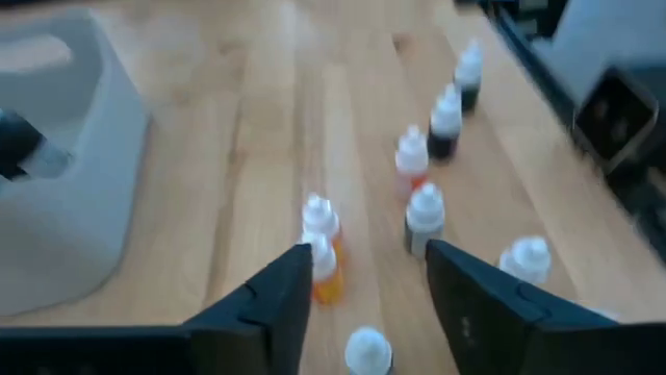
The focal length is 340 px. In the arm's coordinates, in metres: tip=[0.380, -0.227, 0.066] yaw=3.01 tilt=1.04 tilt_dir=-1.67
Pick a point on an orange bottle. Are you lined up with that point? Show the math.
Orange bottle: at (324, 268)
Spot straight below the gripper: (366, 325)
Offset right in the picture: about -0.018 m
Offset up in the picture: about 0.014 m
Picture right, in the arm's axes = (cos(yaw), sin(yaw)) = (cos(3.01), sin(3.01)) = (-0.991, 0.131)
Picture up, in the arm's axes = (-sin(yaw), cos(yaw)) = (-0.131, -0.991)
Move = offset right * picture right + offset up * picture up = -0.018 * (-0.991, 0.131) + 0.014 * (-0.131, -0.991) = (0.016, -0.016) m
Target = tip + move = (0.380, -0.227) + (0.016, -0.016) = (0.396, -0.243) m
Length of the move = sqrt(0.016^2 + (-0.016)^2) = 0.023 m
Lined up (within 0.02 m)? 0.023 >= 0.02, so no
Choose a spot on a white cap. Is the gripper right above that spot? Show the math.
White cap: at (366, 349)
Spot straight below the gripper: (366, 325)
Offset right in the picture: about -0.001 m
Offset up in the picture: about -0.022 m
Picture right, in the arm's axes = (cos(yaw), sin(yaw)) = (cos(3.01), sin(3.01)) = (-0.991, 0.131)
Picture up, in the arm's axes = (-sin(yaw), cos(yaw)) = (-0.131, -0.991)
Move = offset right * picture right + offset up * picture up = -0.001 * (-0.991, 0.131) + (-0.022) * (-0.131, -0.991) = (0.004, 0.022) m
Target = tip + move = (0.380, -0.227) + (0.004, 0.022) = (0.384, -0.205) m
Length of the move = sqrt(0.004^2 + 0.022^2) = 0.022 m
Lined up (within 0.02 m)? 0.022 >= 0.02, so no
